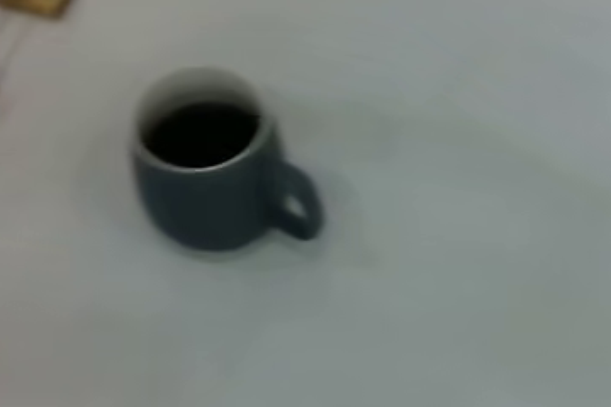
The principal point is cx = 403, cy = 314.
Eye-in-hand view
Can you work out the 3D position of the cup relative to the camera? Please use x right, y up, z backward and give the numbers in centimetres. (-10.8, 7.5, -60.2)
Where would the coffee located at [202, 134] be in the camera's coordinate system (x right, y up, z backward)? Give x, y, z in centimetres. (-12.6, 11.3, -65.2)
